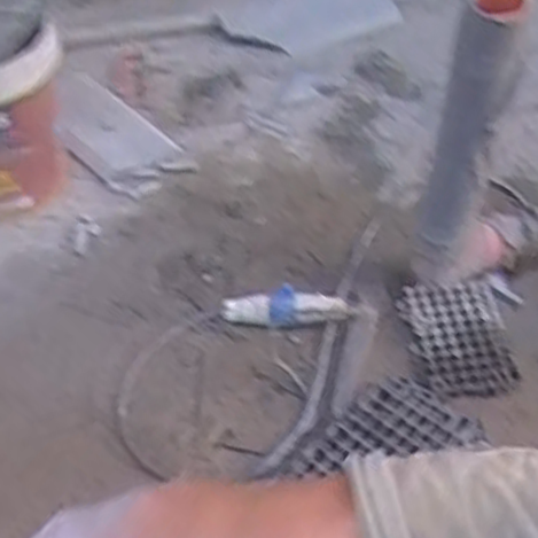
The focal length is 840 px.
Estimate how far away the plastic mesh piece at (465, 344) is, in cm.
134.9
